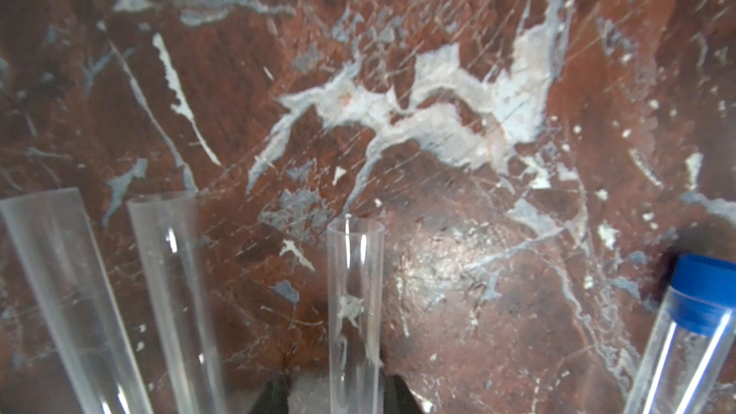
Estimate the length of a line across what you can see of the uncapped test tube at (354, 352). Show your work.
Physical size ≈ 1.7 cm
Opposite edges: (329, 352), (380, 352)
Apparent size = 380 - 329 = 51 px
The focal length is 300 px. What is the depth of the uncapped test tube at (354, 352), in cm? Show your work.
Distance = focal length × physical size / apparent size = 300 × 1.7 / 51 = 10.0 cm
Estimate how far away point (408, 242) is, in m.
0.089
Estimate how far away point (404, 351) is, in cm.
9.9
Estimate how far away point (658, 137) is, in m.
0.085
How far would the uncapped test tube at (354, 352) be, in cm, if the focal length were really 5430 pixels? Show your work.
Distance = focal length × physical size / apparent size = 5430 × 1.7 / 51 = 181.0 cm
